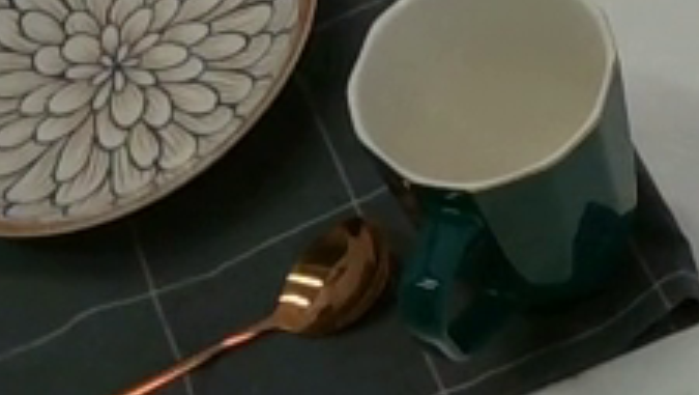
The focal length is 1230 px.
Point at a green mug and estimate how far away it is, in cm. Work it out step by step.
Position in the image: (483, 82)
Edges: (393, 180), (626, 124)
Size in the image = √((626 − 393)² + (180 − 124)²) = 240 px
Real size ≈ 7.3 cm
Depth = focal length × real size ÷ size in the image = 1230 × 7.3 ÷ 240 = 37.4 cm
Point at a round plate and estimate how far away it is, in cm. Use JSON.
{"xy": [82, 51], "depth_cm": 55.3}
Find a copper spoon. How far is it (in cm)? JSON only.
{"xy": [340, 275], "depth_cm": 45.3}
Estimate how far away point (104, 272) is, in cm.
49.7
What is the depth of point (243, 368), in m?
0.464
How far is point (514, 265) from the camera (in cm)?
40.0
